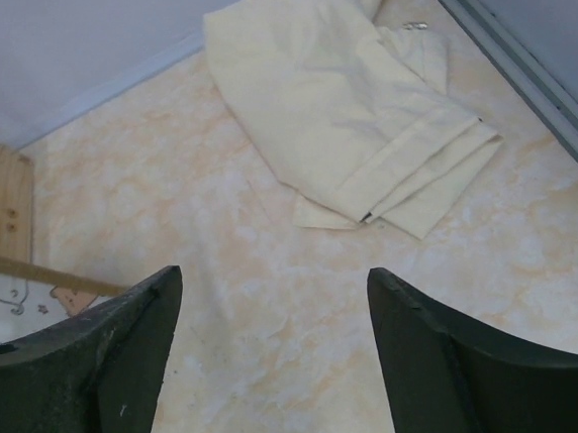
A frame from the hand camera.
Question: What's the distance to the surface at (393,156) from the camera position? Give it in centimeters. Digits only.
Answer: 34

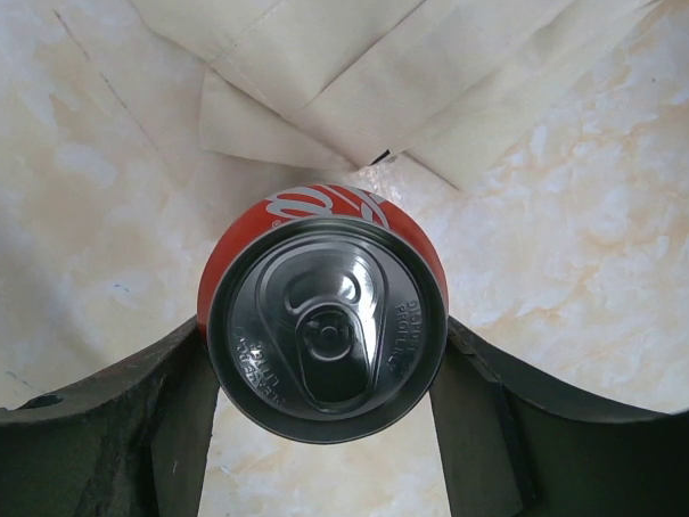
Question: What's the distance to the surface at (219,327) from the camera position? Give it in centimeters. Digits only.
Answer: 11

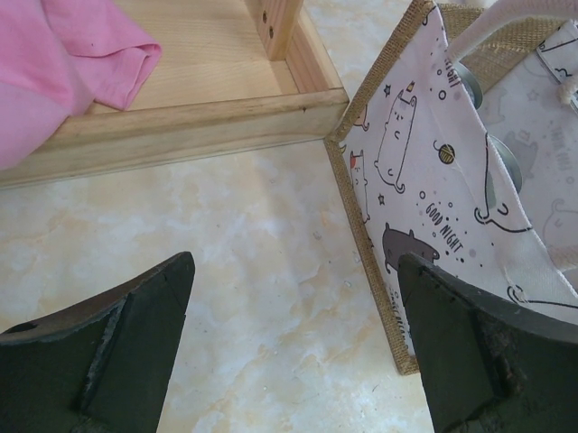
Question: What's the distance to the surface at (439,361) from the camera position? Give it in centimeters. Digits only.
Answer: 11

